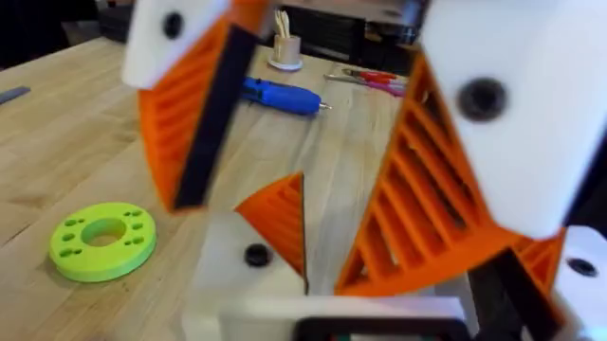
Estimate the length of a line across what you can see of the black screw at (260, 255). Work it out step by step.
True size ≈ 1.1 cm
Edge pixels: (245, 255), (270, 255)
Apparent size = 270 − 245 = 25 px
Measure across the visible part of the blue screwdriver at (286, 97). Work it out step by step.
True size ≈ 4.5 cm
Edge pixels: (283, 110), (290, 85)
Apparent size = √((290 − 283)² + (110 − 85)²) = 26 px
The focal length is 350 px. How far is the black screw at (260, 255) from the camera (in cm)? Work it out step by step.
Distance from the camera = focal length × true size / apparent size = 350 × 1.1 / 25 = 15.4 cm
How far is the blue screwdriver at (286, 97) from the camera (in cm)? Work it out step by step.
Distance from the camera = focal length × true size / apparent size = 350 × 4.5 / 26 = 60.6 cm
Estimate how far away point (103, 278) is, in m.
0.300
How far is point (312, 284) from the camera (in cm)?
33.6
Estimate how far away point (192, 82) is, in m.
0.155
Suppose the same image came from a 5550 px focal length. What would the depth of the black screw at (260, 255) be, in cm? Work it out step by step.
Distance from the camera = focal length × true size / apparent size = 5550 × 1.1 / 25 = 244.2 cm
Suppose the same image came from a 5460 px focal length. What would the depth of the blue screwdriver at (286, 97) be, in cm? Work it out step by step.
Distance from the camera = focal length × true size / apparent size = 5460 × 4.5 / 26 = 945.0 cm
